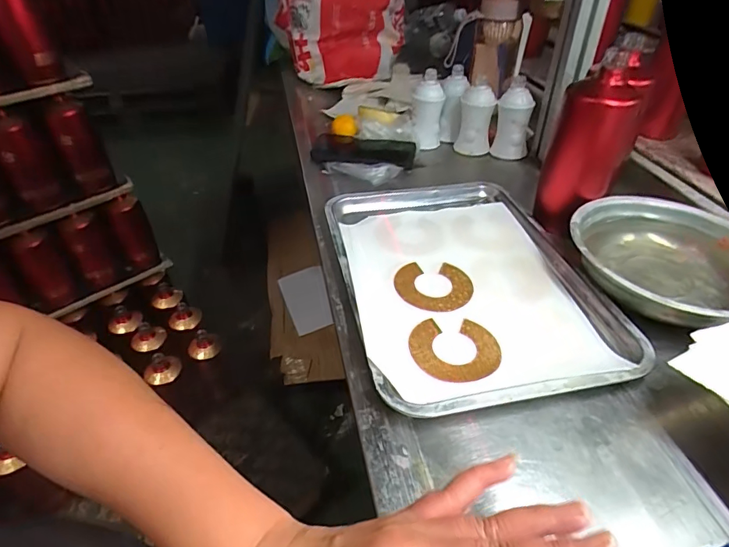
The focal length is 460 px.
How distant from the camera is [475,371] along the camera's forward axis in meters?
0.410

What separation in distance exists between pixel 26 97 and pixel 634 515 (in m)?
1.141

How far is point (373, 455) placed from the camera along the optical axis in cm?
34.3

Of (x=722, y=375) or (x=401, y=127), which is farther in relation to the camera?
(x=401, y=127)

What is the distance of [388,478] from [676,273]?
0.395m

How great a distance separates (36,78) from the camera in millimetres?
862

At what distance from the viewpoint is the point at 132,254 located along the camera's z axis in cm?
111.8

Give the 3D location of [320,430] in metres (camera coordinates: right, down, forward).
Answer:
(-0.111, 0.399, 1.157)

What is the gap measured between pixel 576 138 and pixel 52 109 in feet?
3.184

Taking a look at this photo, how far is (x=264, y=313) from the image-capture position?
4.917 ft

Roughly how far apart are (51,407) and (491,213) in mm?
522

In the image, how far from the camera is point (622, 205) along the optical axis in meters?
0.548

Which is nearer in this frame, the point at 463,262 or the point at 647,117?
the point at 463,262

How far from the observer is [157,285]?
1.157m

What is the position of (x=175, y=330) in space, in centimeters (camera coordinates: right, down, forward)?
(-43.8, 13.2, 105.9)

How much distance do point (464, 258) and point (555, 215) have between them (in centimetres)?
13.6

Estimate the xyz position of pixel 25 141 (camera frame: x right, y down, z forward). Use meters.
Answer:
(-0.693, -0.269, 0.935)

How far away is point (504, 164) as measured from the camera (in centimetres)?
77.0

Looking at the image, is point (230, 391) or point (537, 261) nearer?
point (537, 261)

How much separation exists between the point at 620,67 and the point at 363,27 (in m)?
0.642

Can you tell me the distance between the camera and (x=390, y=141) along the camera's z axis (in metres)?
0.794

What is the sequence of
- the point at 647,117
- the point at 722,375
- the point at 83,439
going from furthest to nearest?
the point at 647,117
the point at 722,375
the point at 83,439

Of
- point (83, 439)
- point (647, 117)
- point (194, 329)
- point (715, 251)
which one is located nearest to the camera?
point (83, 439)
